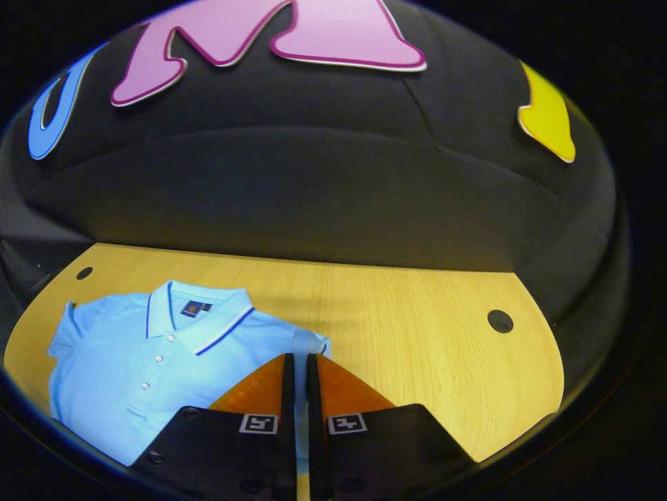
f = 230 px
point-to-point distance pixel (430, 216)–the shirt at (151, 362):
41.8cm
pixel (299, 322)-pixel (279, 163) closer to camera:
pixel (279, 163)
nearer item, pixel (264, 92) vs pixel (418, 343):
pixel (264, 92)
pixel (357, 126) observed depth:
19.3cm
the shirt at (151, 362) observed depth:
17.0cm
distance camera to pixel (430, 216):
27.6cm
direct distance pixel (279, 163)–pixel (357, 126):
9.7cm
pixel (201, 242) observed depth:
33.6cm
